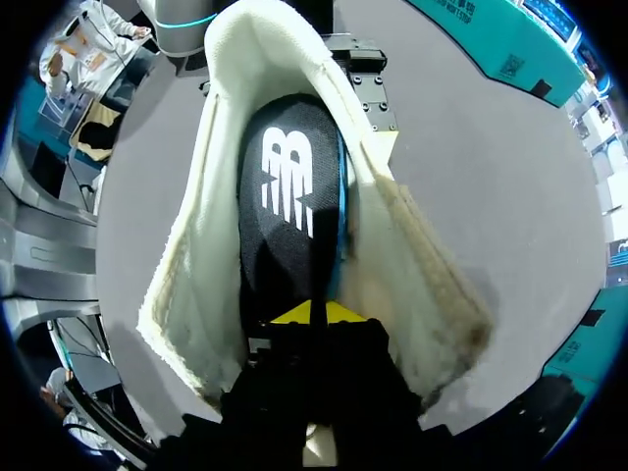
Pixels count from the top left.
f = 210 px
depth from camera for the spot at (x=183, y=143)
=> about 183 mm
Tell me the distance from the camera to the spot at (x=428, y=106).
=> about 160 mm
Give the depth of the spot at (x=399, y=122) relative to the camera.
=> about 159 mm
How far away from the viewer does the spot at (x=276, y=167) sit?
=> about 102 mm
